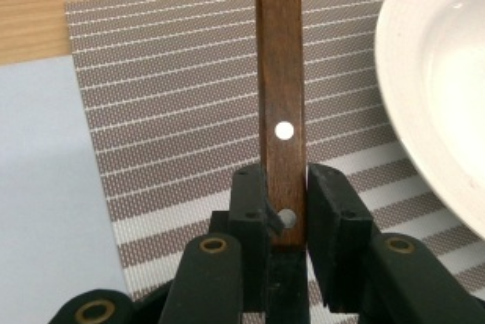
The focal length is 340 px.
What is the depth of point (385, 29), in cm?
18.1
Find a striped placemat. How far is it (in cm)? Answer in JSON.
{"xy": [164, 52], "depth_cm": 19.8}
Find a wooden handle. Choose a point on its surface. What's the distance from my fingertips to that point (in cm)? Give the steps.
Where the fingertips would meet: at (281, 194), depth ≈ 11.2 cm
Wooden handle: at (281, 173), depth ≈ 10.0 cm
Ahead = object depth − fingertip depth = 10.0 − 11.2 = -1.2 cm
Right of the fingertips ≈ -0.1 cm
Down from the fingertips ≈ -0.6 cm
Distance = √(ahead² + right² + down²) = √((-1.2)² + (-0.1)² + (-0.6)²) = 1.3 cm
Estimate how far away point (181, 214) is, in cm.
16.9
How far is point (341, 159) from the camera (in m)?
0.19
